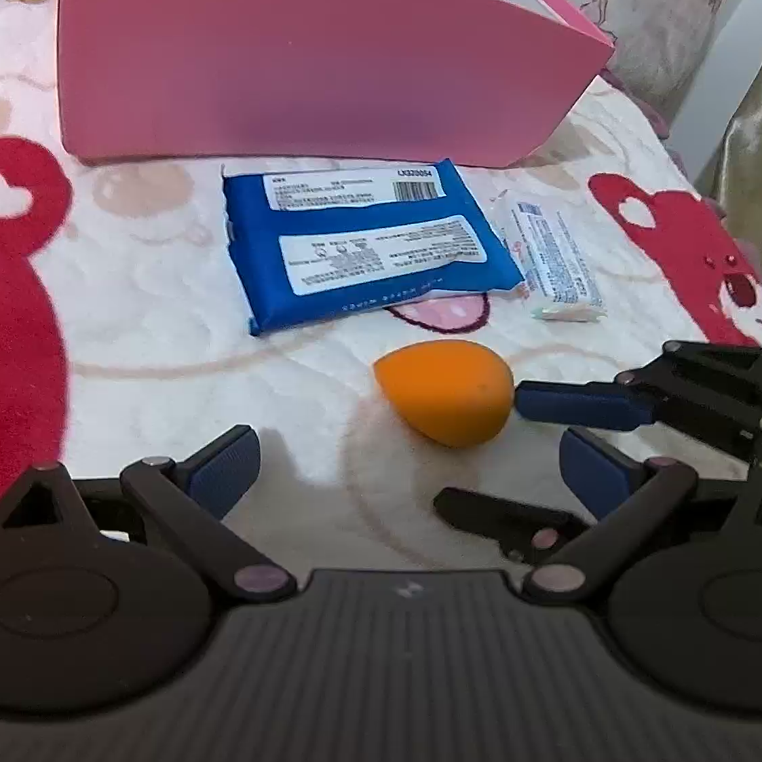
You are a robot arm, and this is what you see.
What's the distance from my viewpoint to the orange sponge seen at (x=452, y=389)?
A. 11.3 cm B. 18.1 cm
B.
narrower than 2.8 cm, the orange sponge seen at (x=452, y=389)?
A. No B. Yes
A.
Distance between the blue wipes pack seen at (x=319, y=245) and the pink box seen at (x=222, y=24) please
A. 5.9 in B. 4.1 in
B.
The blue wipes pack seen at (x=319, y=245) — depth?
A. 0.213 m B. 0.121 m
A.
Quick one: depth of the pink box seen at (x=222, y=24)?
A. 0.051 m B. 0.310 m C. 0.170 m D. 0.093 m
C.
